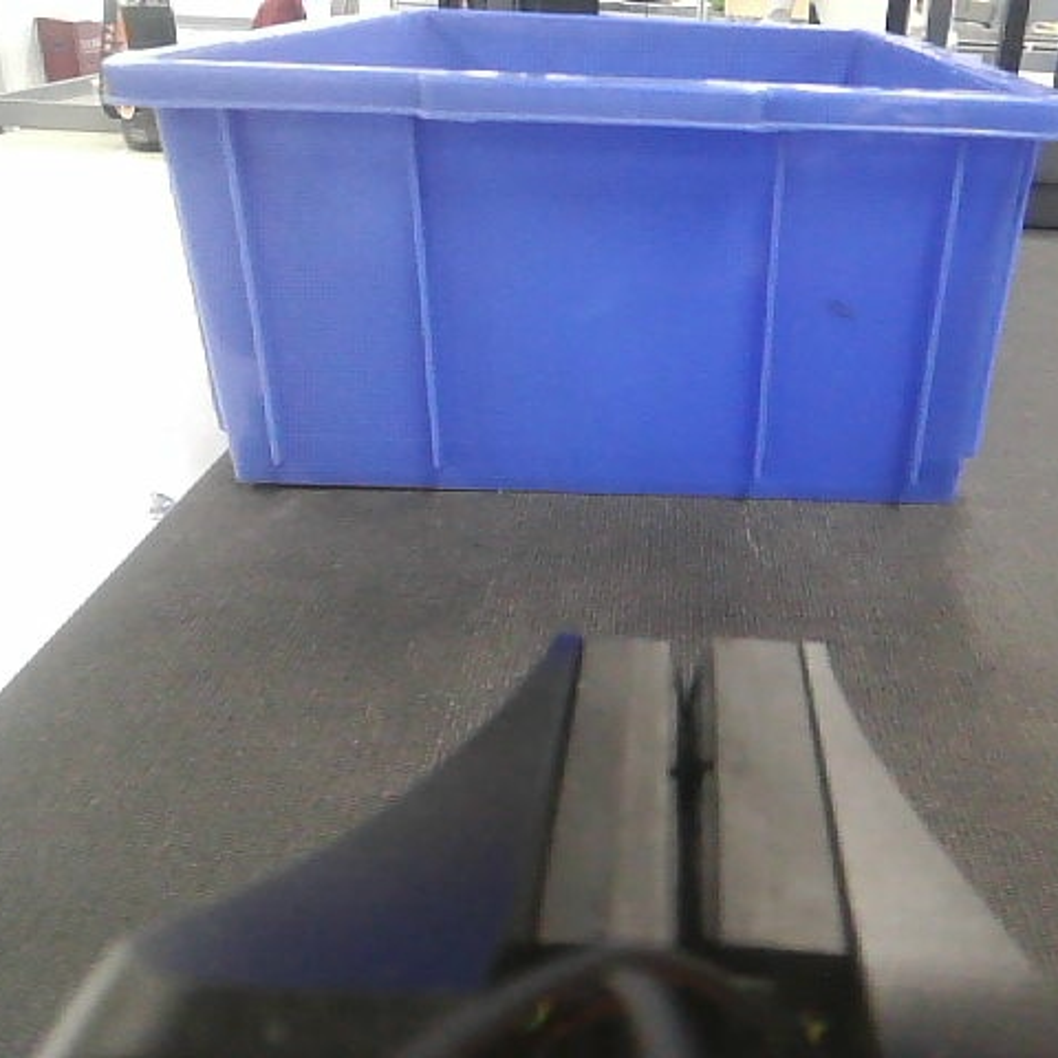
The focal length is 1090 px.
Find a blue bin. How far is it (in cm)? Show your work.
Location: (505, 252)
Opposite edges: (185, 242), (1011, 266)
Size in the image = √((1011 - 185)² + (266 - 242)²) = 826 px
Physical size ≈ 31.8 cm
Depth = focal length · physical size / size in the image = 1090 · 31.8 / 826 = 42.0 cm
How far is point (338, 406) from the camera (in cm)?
44.7
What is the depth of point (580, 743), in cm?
9.2
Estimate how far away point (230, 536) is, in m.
0.432
